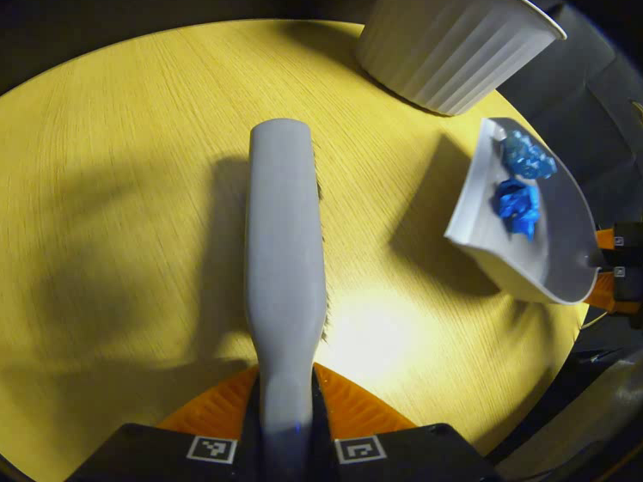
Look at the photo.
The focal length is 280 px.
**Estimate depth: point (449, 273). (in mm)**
That's 223 millimeters.

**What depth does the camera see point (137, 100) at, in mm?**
Approximately 180 millimeters.

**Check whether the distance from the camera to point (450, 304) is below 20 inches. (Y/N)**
Y

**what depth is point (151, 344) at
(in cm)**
Maybe 13.6 centimeters.

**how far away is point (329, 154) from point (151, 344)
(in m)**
About 0.210 meters, straight-line.

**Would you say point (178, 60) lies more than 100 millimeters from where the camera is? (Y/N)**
Y

